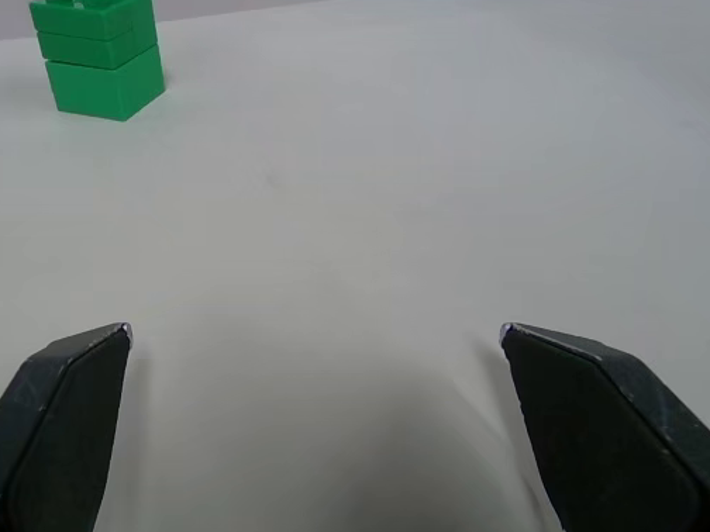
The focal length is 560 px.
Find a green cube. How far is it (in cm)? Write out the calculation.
Location: (111, 95)
Edges: (54, 95), (163, 79)
Span in pixels = sqrt((163 - 54)**2 + (95 - 79)**2) = 110 px
Physical span ~ 4.2 cm
Depth = focal length * physical span / span in pixels = 560 * 4.2 / 110 = 21.4 cm
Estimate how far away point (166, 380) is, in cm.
11.4
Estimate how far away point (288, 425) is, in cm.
10.6
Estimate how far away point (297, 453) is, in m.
0.102
